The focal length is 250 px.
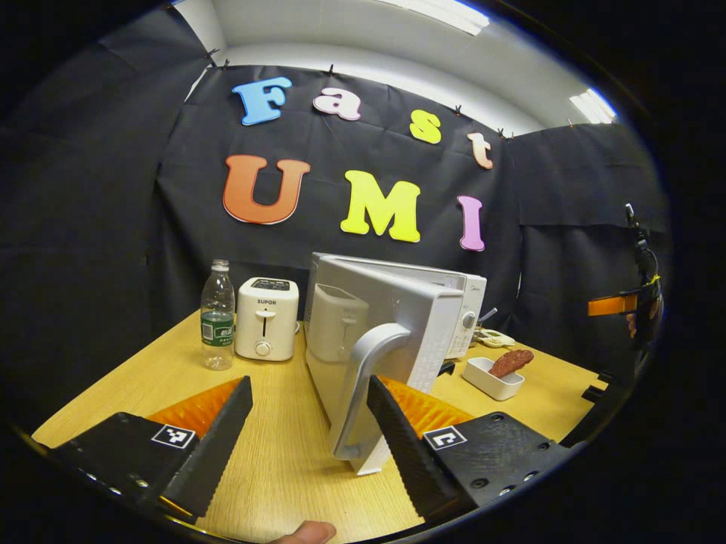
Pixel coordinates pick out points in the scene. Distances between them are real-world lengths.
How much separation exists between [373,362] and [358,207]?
81.2 cm

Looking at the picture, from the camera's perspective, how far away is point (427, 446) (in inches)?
2.59

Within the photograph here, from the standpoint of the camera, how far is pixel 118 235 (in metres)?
0.410

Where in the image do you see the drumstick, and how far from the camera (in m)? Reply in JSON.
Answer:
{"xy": [511, 362], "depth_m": 0.405}

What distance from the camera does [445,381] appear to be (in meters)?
0.442

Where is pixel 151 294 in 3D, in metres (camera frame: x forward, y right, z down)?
(0.562, -0.682, 0.082)

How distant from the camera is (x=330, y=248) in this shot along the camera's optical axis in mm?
852

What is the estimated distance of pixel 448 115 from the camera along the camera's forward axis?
1.035 m

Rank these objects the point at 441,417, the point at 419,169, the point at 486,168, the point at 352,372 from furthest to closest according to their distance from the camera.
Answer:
the point at 486,168 → the point at 419,169 → the point at 352,372 → the point at 441,417

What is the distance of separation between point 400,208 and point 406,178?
0.540 ft

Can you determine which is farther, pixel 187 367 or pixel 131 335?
pixel 131 335

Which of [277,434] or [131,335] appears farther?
[131,335]

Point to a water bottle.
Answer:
(217, 317)

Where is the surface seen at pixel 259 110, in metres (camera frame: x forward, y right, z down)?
(0.706, -0.376, -0.759)

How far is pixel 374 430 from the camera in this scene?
0.490 ft

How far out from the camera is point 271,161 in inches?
29.56

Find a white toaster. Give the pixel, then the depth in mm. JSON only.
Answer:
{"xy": [265, 317], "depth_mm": 397}

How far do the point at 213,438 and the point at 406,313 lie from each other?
138 millimetres

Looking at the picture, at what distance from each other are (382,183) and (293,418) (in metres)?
0.925

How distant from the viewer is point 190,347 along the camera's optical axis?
369 millimetres
